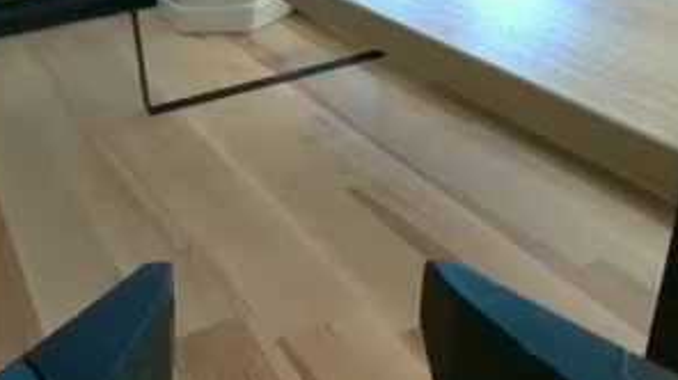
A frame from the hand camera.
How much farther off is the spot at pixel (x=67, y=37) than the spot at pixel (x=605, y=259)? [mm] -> Along the optical axis, the spot at pixel (x=67, y=37) is offset behind the spot at pixel (x=605, y=259) by 280 millimetres.
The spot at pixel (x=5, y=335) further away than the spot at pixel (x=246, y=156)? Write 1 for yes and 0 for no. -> 0
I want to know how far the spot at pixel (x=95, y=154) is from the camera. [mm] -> The spot at pixel (x=95, y=154) appears at a camera distance of 463 millimetres.
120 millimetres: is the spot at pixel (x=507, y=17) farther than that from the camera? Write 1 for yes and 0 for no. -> 1
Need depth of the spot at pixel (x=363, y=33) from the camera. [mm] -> The range from the camera to the spot at pixel (x=363, y=33) is 240 millimetres.
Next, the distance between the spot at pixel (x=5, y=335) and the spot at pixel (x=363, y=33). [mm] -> The vector from the spot at pixel (x=5, y=335) to the spot at pixel (x=363, y=33) has a length of 208 millimetres.
